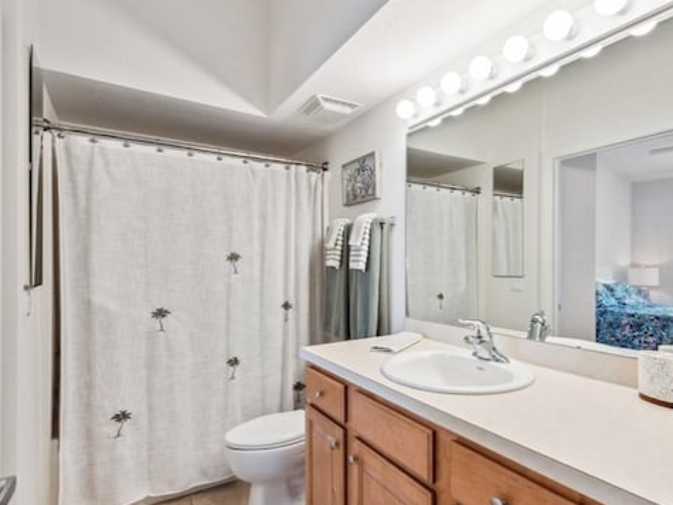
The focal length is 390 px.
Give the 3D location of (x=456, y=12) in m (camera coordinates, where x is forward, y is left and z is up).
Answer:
(1.33, -0.42, 0.83)

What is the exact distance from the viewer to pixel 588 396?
0.96 metres

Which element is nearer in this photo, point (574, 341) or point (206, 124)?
point (574, 341)

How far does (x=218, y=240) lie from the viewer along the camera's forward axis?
2.29 meters

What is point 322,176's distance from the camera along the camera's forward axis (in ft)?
8.59

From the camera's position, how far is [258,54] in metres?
2.37

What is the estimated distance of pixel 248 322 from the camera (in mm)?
2341

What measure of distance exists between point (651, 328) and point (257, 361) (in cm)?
195

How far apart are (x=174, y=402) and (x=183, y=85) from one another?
1.66 metres

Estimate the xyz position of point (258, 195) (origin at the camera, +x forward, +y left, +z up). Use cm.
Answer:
(240, 44, 34)

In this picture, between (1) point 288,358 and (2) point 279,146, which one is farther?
(2) point 279,146

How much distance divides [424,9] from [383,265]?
1152 millimetres

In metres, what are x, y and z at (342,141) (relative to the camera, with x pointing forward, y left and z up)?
(2.52, -0.05, 0.71)

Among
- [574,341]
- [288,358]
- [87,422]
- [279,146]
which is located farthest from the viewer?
[279,146]

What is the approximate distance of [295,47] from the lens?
2030mm

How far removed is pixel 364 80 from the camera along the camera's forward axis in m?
1.86

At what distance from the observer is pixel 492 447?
780mm

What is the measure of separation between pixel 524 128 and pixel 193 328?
74.3 inches

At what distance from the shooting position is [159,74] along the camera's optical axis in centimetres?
212

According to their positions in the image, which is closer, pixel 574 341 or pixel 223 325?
pixel 574 341

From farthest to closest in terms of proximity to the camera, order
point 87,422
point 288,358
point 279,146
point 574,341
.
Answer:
point 279,146, point 288,358, point 87,422, point 574,341

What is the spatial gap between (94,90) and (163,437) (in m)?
1.78

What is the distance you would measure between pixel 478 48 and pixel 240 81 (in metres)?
1.36
